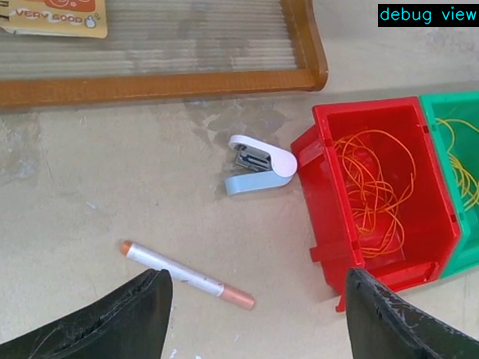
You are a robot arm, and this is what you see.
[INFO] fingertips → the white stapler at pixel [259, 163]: 265 millimeters
